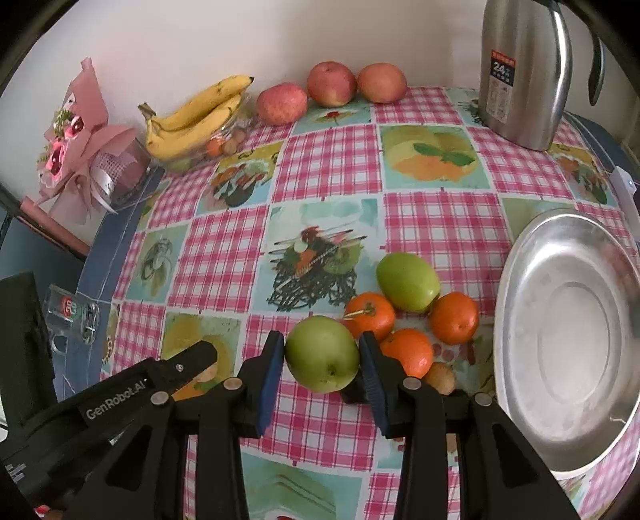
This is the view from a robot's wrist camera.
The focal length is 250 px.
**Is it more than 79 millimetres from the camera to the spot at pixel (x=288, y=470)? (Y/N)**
Y

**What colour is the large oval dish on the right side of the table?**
The large oval dish is silver.

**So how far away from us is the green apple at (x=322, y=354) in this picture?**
It's 109 millimetres away.

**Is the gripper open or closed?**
The gripper is open, with its two fingers apart.

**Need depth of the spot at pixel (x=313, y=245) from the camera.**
It's 231 millimetres away.

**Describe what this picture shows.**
A black robot gripper reaches over a table with a pink checked, picture-patterned tablecloth holding apples, bananas, orange fruit, a metal dish, a metal kettle and a wrapped bouquet.

